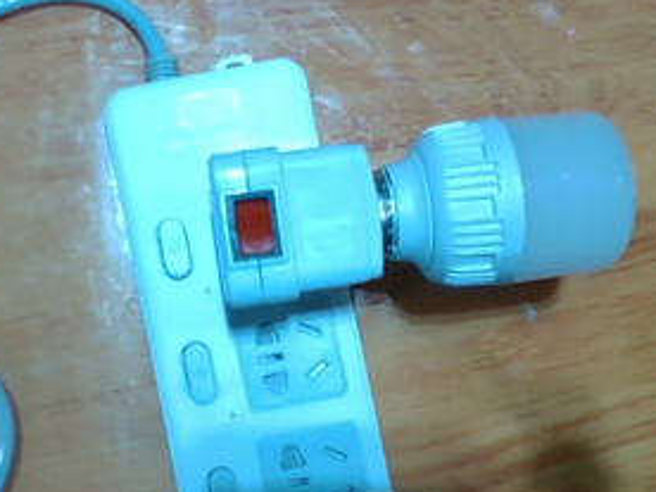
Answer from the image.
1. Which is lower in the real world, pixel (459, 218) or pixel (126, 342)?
Pixel (126, 342) is lower.
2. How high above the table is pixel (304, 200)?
Its height is 92 mm.
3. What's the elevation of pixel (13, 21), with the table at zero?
Its height is 0 mm.
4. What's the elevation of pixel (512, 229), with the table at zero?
It's 90 mm up.
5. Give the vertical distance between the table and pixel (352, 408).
It's 30 mm up.
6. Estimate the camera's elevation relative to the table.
It's 388 mm up.
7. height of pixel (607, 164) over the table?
It's 87 mm up.
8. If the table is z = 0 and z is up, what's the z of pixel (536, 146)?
It's 88 mm up.
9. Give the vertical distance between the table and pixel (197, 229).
Its height is 32 mm.
